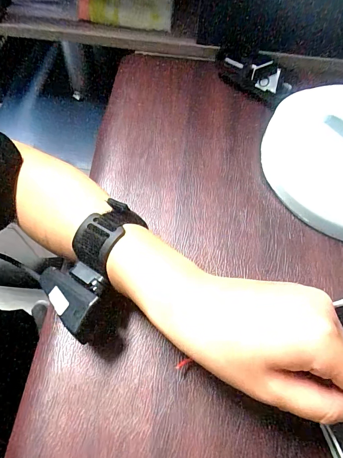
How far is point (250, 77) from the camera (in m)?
0.401
